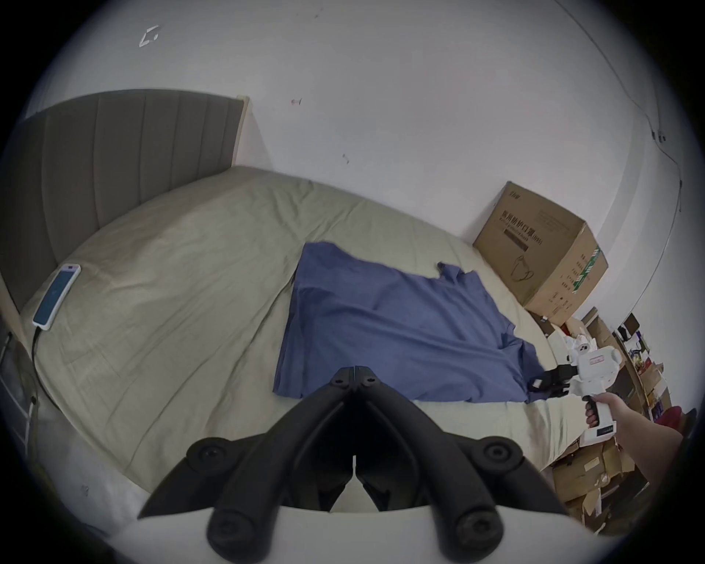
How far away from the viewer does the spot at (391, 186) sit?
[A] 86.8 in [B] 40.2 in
B
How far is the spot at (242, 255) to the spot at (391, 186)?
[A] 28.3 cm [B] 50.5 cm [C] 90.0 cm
C
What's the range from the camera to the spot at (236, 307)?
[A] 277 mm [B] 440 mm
A
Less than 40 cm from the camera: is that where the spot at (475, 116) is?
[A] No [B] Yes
A
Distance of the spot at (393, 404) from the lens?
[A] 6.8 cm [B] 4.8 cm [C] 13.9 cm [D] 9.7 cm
A
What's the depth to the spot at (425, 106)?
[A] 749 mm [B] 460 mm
A
